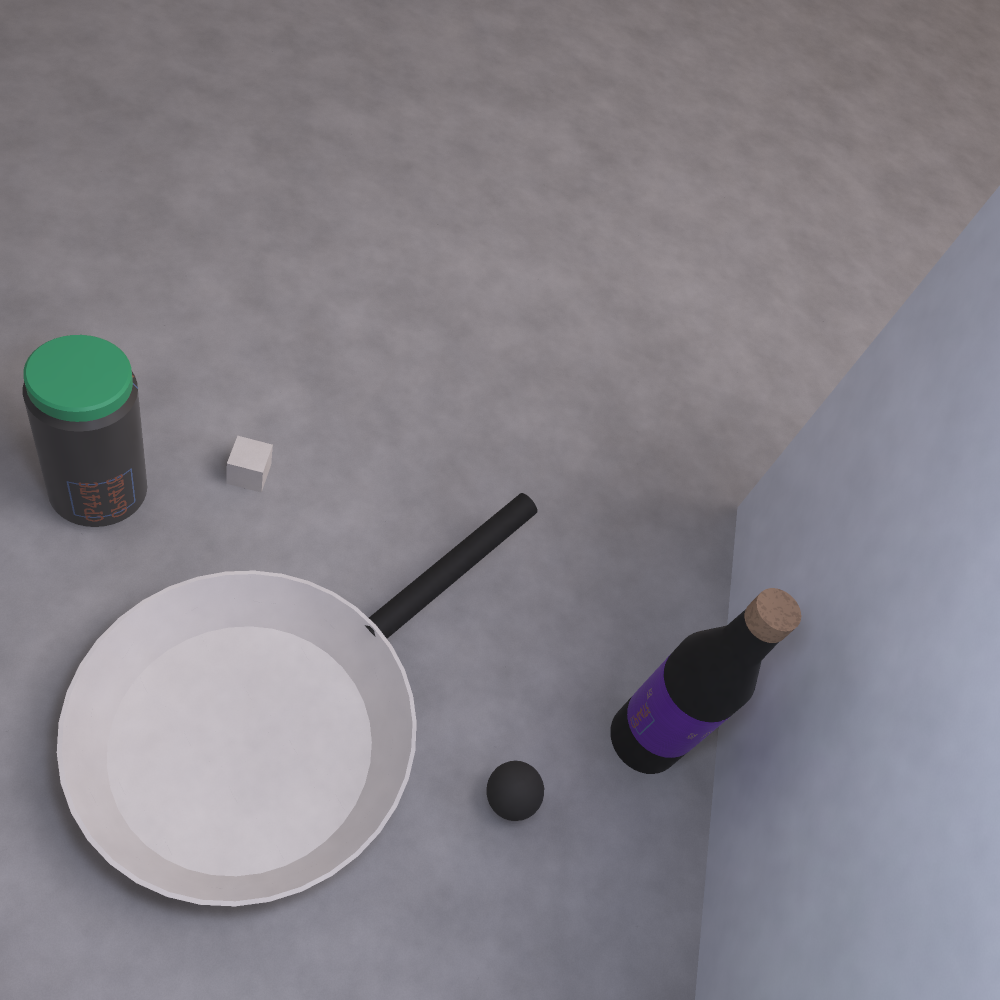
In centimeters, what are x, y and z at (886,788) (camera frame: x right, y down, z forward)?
(21.4, 15.9, 53.4)

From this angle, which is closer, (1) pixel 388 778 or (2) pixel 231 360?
(1) pixel 388 778

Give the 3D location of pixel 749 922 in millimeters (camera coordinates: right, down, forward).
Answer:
(166, 281, 642)

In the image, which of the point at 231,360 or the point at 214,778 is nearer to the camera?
the point at 214,778

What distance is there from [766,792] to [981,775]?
9.32 inches

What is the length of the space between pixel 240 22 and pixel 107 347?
69.1cm

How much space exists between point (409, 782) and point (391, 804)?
0.183 ft

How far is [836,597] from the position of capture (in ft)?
2.201

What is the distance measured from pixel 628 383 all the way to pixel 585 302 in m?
0.115

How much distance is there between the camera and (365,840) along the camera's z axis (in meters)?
0.647

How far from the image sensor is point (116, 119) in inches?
40.79

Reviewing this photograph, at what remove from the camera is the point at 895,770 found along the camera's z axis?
1.743ft

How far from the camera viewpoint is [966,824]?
0.458 meters

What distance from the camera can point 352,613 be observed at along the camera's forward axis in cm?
73.9

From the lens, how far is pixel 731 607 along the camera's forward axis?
34.33 inches

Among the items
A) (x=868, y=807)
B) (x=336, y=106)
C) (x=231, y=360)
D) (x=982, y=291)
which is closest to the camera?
(x=868, y=807)

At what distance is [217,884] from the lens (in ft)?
2.077
